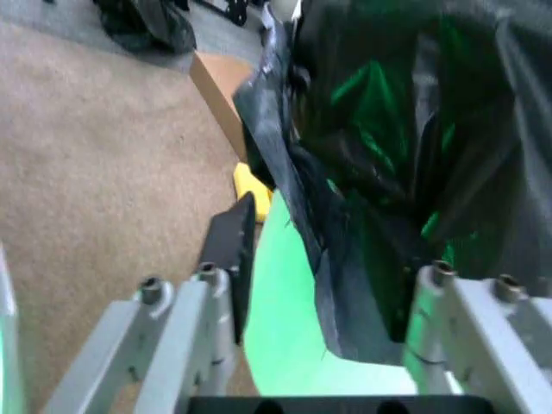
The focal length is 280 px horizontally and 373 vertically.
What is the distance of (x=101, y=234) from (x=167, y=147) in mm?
221

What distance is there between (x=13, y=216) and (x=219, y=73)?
0.534 metres

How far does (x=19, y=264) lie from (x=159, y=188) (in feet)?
0.717

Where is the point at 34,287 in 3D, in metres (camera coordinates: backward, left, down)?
(-0.335, 0.287, 0.070)

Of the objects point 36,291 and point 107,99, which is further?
point 107,99

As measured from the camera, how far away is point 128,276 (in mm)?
399

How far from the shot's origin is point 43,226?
0.380 metres

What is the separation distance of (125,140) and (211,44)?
0.591m

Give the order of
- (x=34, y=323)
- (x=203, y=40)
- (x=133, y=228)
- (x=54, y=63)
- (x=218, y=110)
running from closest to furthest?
(x=34, y=323)
(x=133, y=228)
(x=54, y=63)
(x=218, y=110)
(x=203, y=40)

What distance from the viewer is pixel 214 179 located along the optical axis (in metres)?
0.608

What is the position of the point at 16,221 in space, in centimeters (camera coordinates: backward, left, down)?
(-36.6, 33.7, 1.1)

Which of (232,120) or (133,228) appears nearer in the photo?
(133,228)

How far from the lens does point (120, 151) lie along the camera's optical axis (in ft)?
1.705

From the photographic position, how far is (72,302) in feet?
1.133

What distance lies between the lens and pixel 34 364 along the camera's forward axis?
0.298 meters

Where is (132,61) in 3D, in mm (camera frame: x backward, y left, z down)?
(-697, 351, -279)

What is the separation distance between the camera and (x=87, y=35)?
26.20 inches

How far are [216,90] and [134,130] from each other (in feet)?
0.775

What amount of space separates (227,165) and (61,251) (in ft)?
1.174

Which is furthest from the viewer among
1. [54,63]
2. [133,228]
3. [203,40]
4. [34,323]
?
[203,40]

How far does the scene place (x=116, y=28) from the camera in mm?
708

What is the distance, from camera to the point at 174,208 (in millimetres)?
510

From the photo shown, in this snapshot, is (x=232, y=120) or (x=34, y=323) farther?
(x=232, y=120)
